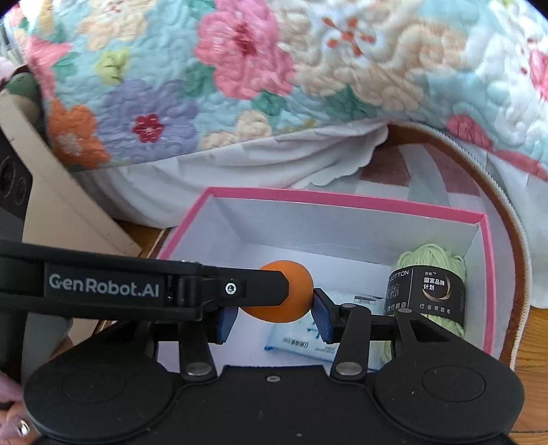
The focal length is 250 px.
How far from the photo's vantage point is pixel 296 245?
12.11 inches

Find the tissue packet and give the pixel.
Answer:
(301, 342)

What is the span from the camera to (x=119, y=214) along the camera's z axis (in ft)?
1.477

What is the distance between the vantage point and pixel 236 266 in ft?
1.100

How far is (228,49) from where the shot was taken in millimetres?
237

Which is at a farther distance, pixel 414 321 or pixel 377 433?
pixel 414 321

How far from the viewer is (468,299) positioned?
166mm

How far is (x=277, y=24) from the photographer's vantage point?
0.518ft

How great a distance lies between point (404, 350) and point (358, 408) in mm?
26

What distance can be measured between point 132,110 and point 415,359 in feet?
1.255

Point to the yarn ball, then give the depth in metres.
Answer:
(432, 291), 0.167 metres

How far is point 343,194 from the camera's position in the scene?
8.22 inches

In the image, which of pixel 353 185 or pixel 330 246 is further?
pixel 353 185

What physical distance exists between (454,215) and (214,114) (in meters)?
0.298

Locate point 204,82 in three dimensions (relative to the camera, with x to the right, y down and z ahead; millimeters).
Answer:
(-87, -199, 277)

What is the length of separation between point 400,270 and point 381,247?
47 millimetres

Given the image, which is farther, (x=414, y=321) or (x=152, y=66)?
(x=152, y=66)

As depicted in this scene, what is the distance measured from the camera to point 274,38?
178 mm

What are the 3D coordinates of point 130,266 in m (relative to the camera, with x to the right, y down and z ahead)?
(-0.038, 0.008, 0.061)
